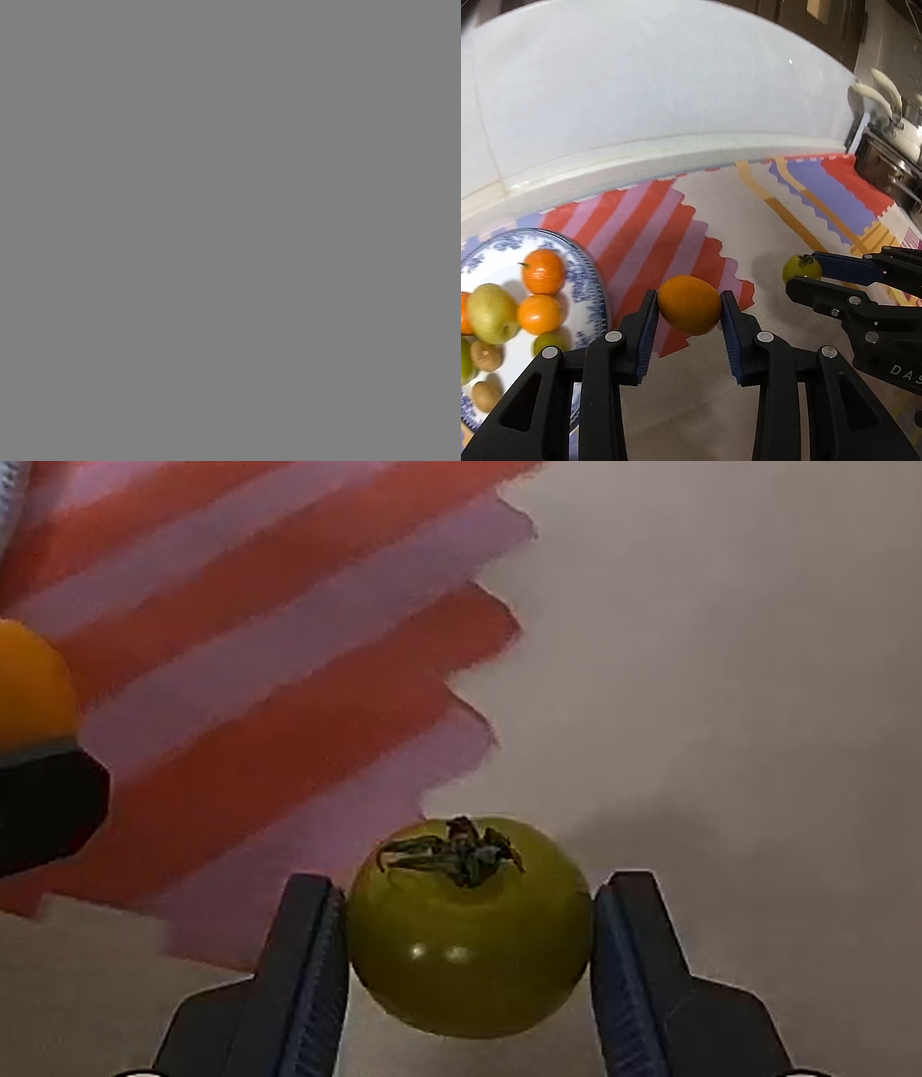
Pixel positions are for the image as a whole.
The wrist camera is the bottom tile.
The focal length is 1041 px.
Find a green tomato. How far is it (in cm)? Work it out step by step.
Location: (472, 924)
Edge pixels: (469, 817), (469, 1042)
Apparent span = 1042 - 817 = 225 px
Real span: about 2.5 cm
Depth = focal length * real span / apparent span = 1041 * 2.5 / 225 = 11.6 cm
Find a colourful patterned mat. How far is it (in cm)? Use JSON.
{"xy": [792, 645], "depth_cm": 20.1}
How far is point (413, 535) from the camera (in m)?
0.23
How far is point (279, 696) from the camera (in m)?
0.21
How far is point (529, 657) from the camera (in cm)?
20.6
